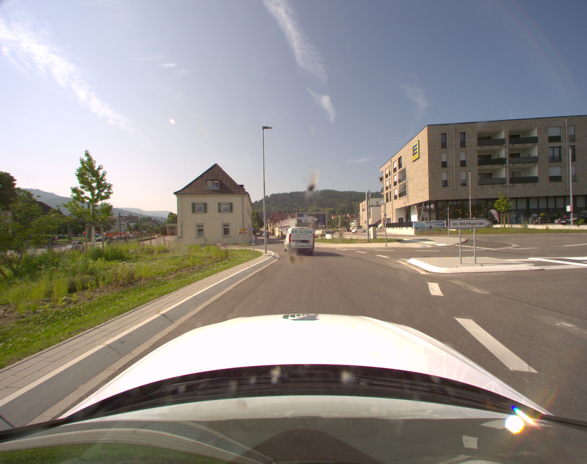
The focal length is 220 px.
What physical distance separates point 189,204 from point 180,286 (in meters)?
34.7

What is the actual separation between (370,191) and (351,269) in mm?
15382

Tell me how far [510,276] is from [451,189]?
1350 inches

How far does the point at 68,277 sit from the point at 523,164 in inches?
2035

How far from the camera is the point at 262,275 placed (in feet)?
24.8

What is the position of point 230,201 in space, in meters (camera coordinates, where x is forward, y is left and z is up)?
(37.56, 11.46, 4.93)

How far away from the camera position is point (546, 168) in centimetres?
3431

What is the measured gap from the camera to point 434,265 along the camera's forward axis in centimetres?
877

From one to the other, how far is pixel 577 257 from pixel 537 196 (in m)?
37.8

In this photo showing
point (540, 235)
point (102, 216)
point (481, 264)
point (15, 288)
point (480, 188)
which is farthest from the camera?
point (480, 188)

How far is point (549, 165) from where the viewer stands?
34261 mm

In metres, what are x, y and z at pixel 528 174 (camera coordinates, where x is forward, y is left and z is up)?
(35.92, -37.84, 9.07)

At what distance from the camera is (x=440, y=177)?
35.4 m

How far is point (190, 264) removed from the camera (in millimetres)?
8931

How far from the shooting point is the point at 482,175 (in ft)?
130

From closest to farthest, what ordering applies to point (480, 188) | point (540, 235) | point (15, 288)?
point (15, 288), point (540, 235), point (480, 188)

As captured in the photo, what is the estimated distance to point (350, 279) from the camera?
714 centimetres

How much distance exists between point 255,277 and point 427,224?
34185 millimetres

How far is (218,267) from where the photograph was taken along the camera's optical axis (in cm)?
958

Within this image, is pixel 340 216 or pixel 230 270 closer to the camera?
pixel 230 270

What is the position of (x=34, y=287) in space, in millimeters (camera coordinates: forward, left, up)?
(5266, 6297, -1352)

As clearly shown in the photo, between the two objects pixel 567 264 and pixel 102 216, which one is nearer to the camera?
pixel 567 264

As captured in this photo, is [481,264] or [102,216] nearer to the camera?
[481,264]
